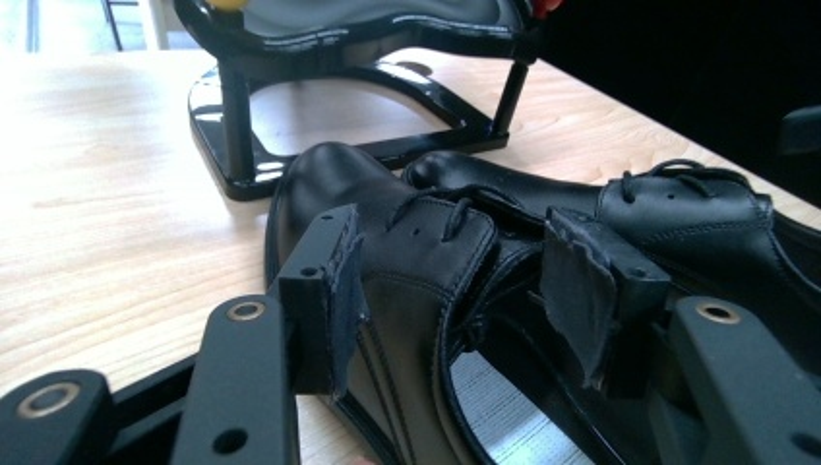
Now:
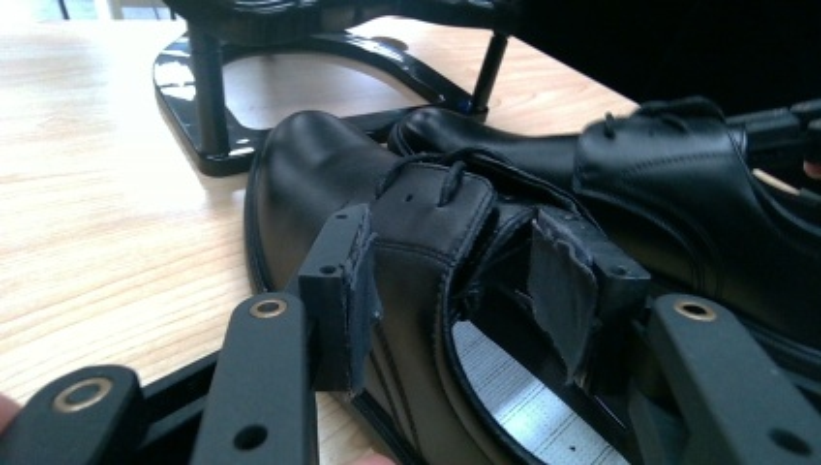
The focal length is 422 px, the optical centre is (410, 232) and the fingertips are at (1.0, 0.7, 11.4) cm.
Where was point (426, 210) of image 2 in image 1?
[431, 244]
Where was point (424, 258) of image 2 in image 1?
[426, 292]
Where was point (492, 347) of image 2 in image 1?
[498, 380]
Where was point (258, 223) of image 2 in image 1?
[277, 248]
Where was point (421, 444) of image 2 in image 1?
[416, 462]
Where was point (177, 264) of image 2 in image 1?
[201, 286]
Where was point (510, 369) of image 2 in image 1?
[515, 401]
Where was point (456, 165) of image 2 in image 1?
[461, 202]
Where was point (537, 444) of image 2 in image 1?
out of view
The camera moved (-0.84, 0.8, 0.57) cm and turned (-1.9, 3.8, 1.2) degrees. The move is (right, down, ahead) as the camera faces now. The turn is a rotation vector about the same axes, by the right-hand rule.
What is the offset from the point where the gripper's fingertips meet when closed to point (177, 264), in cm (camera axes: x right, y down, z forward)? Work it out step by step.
Match in image 1: (201, 286)
Lens distortion: small
With the camera's turn undone = (201, 286) rotated by (1.9, -3.8, -1.2) degrees = (167, 278)
Disparity in y = 278 - 264 = 14 px
Pixels from centre = 278 - 232 = 46 px
Depth = (focal length * move down - pixels from centre * move ahead) / disparity = (422 * 0.8 - 46 * 0.57) / 14 = (337.6 - 26.22) / 14 = 311.38 / 14 = 22.2 cm
Right of the camera: about -12.4 cm
Down from the camera: about 1.7 cm
From the fingertips = (right, down, depth) - fingertips = (-12.4, 1.7, 22.2) - (1.0, 0.7, 11.4) = (-13.4, 1.0, 10.8) cm
Between the fingers? no
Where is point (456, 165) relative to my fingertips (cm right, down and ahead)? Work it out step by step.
Match in image 1: (461, 202)
Lens distortion: small
With the camera's turn undone = (461, 202) rotated by (1.9, -3.8, -1.2) degrees = (432, 187)
Disparity in x = 432 - 456 = -24 px
Pixels from centre = 432 - 410 = 22 px
Depth = (focal length * move right - pixels from centre * move ahead) / disparity = (422 * (-0.84) - 22 * 0.57) / (-24) = (-354.48 - 12.54) / (-24) = -367.02 / (-24) = 15.3 cm
Right of the camera = (x - centre x) * depth / focal length = (456 - 410) * 15.3 / 422 = 1.7 cm
Down from the camera = (y - centre y) * depth / focal length = (165 - 232) * 15.3 / 422 = -2.4 cm
From the fingertips = (right, down, depth) - fingertips = (1.7, -2.4, 15.3) - (1.0, 0.7, 11.4) = (0.7, -3.1, 3.9) cm
Between the fingers? no
